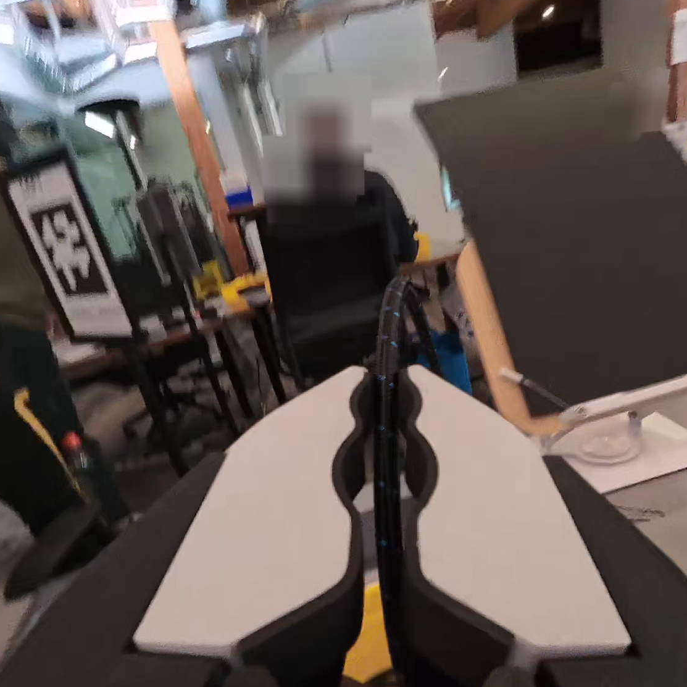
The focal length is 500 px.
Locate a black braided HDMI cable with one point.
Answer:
(387,466)

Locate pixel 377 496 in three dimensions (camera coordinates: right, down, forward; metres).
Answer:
(0.010, 0.042, 0.129)

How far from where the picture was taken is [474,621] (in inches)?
2.34

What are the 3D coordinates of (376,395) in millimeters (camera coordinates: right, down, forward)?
(9, 15, 127)

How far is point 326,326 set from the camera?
6.212 ft

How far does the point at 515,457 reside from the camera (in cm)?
8.9

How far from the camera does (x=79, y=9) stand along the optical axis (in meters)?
5.007

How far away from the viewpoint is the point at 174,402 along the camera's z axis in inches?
120.02

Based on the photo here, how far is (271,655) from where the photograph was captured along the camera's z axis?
6.1 centimetres

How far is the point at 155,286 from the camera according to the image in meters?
2.897

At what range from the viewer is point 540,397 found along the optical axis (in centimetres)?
50.5

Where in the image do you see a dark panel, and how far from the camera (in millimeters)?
(602, 255), 556 millimeters
